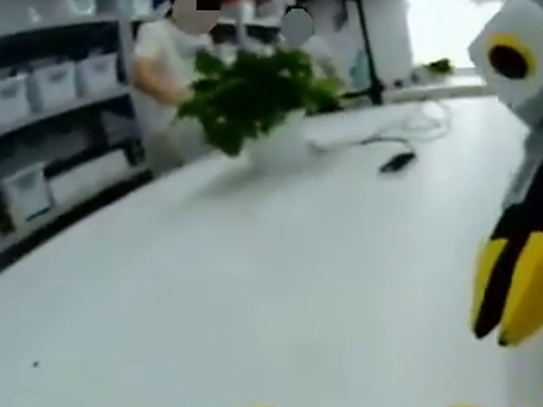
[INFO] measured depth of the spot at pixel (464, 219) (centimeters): 37
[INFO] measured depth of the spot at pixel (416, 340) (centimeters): 22
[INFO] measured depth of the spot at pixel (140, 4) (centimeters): 243
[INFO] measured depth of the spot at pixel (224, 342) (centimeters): 28
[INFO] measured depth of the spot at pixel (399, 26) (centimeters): 462
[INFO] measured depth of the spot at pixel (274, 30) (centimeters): 401
